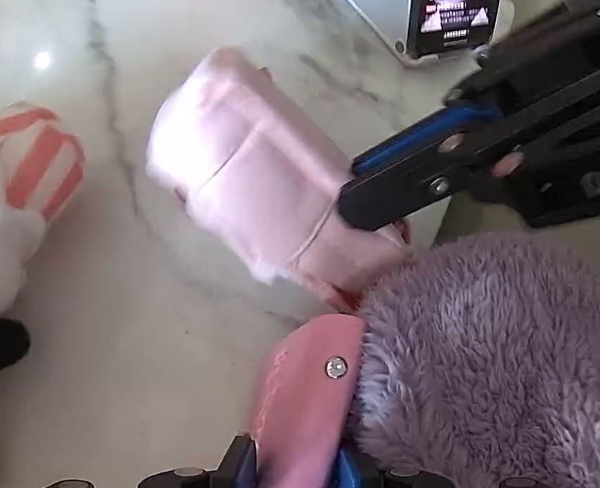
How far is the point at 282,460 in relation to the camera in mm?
124

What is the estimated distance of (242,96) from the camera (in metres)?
0.15

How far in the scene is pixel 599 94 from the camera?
9.6 cm

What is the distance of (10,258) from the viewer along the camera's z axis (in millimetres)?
157

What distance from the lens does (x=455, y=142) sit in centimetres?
12.6

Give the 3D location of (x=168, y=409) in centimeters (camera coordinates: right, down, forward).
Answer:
(-5.0, 6.2, 19.0)

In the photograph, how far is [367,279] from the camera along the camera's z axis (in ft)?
0.56

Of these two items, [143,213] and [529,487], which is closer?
[529,487]

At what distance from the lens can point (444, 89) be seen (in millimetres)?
296

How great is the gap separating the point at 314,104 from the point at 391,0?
0.347 feet

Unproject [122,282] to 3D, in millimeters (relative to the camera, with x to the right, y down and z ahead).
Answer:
(-72, 14, 207)

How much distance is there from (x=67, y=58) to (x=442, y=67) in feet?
0.70

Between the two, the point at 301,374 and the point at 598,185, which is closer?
the point at 598,185

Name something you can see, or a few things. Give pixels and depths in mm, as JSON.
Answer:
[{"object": "white marble table", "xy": [84, 27], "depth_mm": 261}, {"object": "pink cloth bag", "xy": [256, 183], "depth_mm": 153}]

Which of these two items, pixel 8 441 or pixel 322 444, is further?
pixel 8 441

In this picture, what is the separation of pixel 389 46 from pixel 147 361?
0.738ft

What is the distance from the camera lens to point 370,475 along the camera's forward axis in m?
0.10

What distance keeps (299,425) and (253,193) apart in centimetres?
6.7
